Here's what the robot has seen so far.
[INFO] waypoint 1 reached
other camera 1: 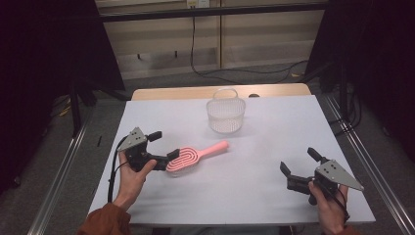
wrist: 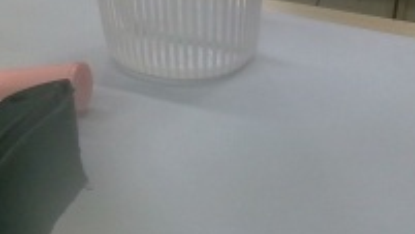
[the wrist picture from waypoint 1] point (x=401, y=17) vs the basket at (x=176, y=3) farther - Point (x=401, y=17)
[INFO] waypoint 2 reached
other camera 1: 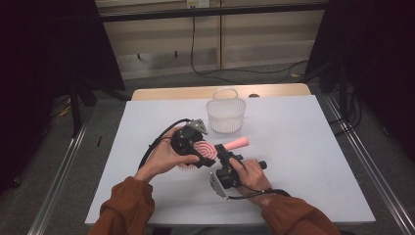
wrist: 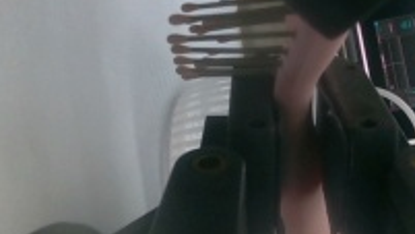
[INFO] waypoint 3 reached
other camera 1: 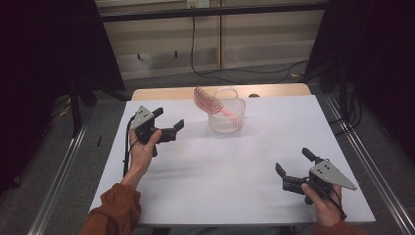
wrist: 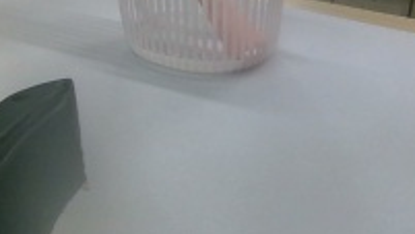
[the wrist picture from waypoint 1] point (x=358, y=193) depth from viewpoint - 23 cm
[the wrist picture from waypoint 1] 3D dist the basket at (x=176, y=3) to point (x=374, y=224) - 19 cm
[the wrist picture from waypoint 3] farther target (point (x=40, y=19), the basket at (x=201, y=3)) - Point (x=40, y=19)
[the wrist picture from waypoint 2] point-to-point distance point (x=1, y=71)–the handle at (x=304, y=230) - 11 cm
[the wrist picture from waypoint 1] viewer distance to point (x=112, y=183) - 25 cm
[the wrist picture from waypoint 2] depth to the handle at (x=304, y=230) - 9 cm
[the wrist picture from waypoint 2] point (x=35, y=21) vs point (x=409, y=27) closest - Point (x=35, y=21)
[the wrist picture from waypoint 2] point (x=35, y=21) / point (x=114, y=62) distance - 5 cm
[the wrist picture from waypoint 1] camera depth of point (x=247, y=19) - 33 cm
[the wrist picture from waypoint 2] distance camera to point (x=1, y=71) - 15 cm
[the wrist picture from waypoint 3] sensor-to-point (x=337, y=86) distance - 32 cm
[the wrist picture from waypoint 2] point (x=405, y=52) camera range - 168 cm
